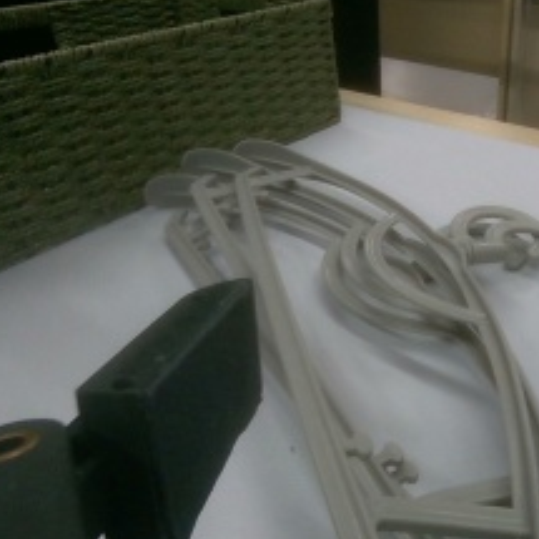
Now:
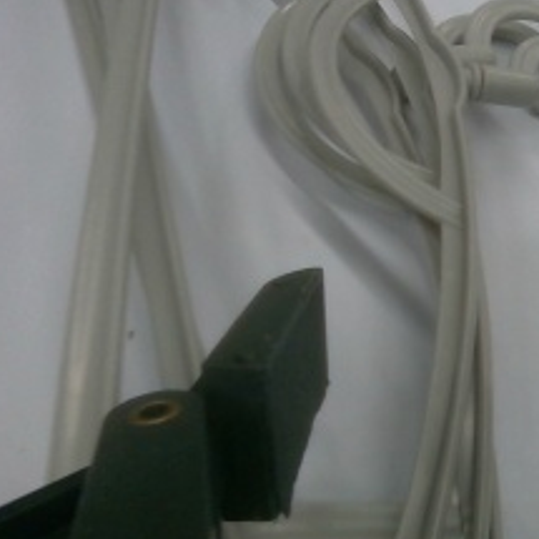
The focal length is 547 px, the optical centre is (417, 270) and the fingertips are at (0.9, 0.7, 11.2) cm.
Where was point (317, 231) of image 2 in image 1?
[393, 365]
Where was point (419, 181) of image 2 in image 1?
[455, 306]
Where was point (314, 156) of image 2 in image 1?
[377, 319]
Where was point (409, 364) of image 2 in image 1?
[482, 427]
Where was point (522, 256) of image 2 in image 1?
[532, 350]
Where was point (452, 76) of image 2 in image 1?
[454, 252]
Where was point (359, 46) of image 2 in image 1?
[388, 253]
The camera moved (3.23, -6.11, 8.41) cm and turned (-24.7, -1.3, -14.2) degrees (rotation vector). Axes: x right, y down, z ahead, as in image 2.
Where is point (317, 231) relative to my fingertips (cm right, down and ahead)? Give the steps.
Match in image 1: (393, 365)
Lens distortion: small
Without the rotation = (393, 365) rotated by (24.7, 1.3, 14.2) degrees = (412, 120)
Parallax in y = 120 - 231 = -111 px
Pixels from centre = 120 - 270 = -150 px
Depth = (focal length * move down - pixels from centre * move ahead) / parallax = (547 * (-6.11) - (-150) * 8.41) / (-111) = (-3342.17 - (-1261.5)) / (-111) = -2080.67 / (-111) = 18.7 cm
Right of the camera = (x - centre x) * depth / focal length = (317 - 417) * 18.7 / 547 = -3.4 cm
Down from the camera = (y - centre y) * depth / focal length = (231 - 270) * 18.7 / 547 = -1.3 cm
Offset = (right, down, depth) - fingertips = (-3.4, -1.3, 18.7) - (0.9, 0.7, 11.2) = (-4.3, -2.0, 7.5) cm
Between the fingers? no
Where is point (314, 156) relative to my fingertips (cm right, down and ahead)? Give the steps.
Match in image 1: (377, 319)
Lens distortion: small
Without the rotation = (377, 319) rotated by (24.7, 1.3, 14.2) degrees = (407, 67)
Parallax in x = 407 - 314 = 93 px
Pixels from centre = 407 - 417 = -10 px
Depth = (focal length * move right - pixels from centre * move ahead) / parallax = (547 * 3.23 - (-10) * 8.41) / 93 = (1766.81 - (-84.1)) / 93 = 1850.91 / 93 = 19.9 cm
Right of the camera = (x - centre x) * depth / focal length = (314 - 417) * 19.9 / 547 = -3.7 cm
Down from the camera = (y - centre y) * depth / focal length = (156 - 270) * 19.9 / 547 = -4.1 cm
Offset = (right, down, depth) - fingertips = (-3.7, -4.1, 19.9) - (0.9, 0.7, 11.2) = (-4.6, -4.8, 8.7) cm
Between the fingers? no
